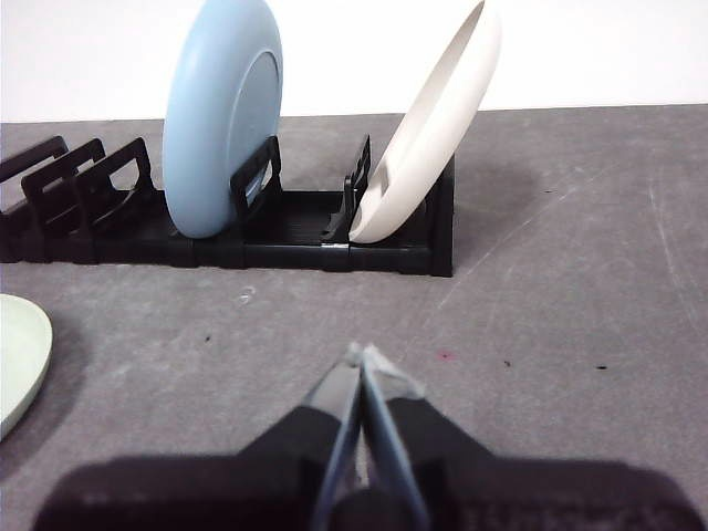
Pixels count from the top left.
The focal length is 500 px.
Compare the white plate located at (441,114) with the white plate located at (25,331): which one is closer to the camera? Between the white plate located at (25,331) and the white plate located at (441,114), the nearer to the camera turns out to be the white plate located at (441,114).
